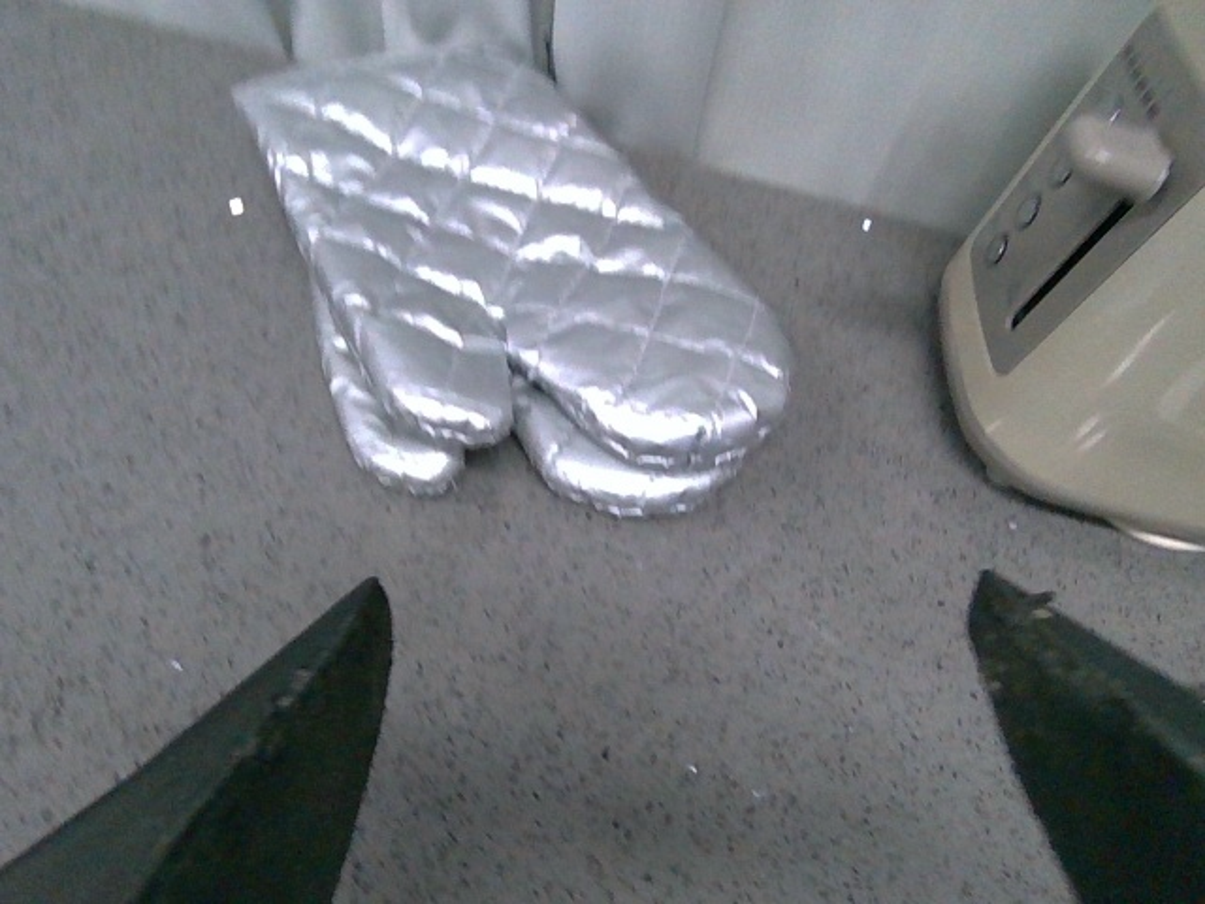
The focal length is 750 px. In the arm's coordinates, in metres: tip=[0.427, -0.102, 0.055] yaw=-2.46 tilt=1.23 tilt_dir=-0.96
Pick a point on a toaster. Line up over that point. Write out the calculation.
Toaster: at (1074, 292)
Where the gripper would land: (525, 856)
Gap right in the image ≈ 0.170 m
Gap up in the image ≈ 0.168 m
Image right, in the arm's axes = (cos(yaw), sin(yaw)) = (cos(-2.46), sin(-2.46)) = (-0.777, -0.630)
Image up, in the arm's axes = (-sin(yaw), cos(yaw)) = (0.630, -0.777)
Move = gap right × image right + gap up × image up = 0.170 × (-0.777, -0.630) + 0.168 × (0.630, -0.777) = (-0.026, -0.238) m
Target = tip + move = (0.427, -0.102) + (-0.026, -0.238) = (0.401, -0.340) m
Distance to move = √((-0.026)² + (-0.238)²) = 0.239 m
Already lined up (within 0.02 m)? 0.239 ≥ 0.02, so no
